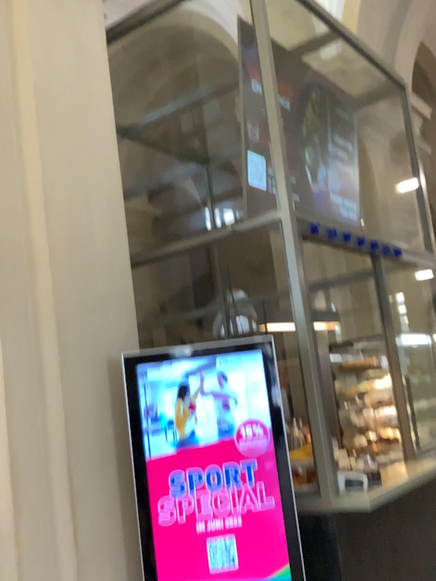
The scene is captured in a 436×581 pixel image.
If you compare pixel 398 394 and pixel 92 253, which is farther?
pixel 398 394

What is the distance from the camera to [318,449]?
11.6ft

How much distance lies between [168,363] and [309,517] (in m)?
1.01

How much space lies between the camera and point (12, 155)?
3351 millimetres

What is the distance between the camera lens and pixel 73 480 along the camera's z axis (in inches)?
121

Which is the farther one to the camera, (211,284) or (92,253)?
(211,284)

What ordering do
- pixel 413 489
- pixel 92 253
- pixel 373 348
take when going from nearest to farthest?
pixel 92 253, pixel 413 489, pixel 373 348

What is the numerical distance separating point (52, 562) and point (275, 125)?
2.58 m

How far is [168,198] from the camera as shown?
4490mm

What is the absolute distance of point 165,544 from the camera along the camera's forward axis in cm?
302

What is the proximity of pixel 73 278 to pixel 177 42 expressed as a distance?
2225 millimetres

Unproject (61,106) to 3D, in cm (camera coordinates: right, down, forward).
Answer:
(-80, -94, 346)

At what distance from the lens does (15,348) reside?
3130mm

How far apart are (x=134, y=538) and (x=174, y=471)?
1.29 feet

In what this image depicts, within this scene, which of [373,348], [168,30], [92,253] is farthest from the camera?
[168,30]

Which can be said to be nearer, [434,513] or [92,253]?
[92,253]

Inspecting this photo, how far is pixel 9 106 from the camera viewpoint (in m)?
3.40

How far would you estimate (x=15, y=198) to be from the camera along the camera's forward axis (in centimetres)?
331

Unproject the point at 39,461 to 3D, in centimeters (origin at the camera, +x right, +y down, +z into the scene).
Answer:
(-83, 80, 308)

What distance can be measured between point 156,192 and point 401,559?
2.79m

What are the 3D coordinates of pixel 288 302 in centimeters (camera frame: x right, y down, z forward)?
(37, 7, 351)

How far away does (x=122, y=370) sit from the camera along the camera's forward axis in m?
3.35

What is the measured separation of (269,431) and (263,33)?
2.24m
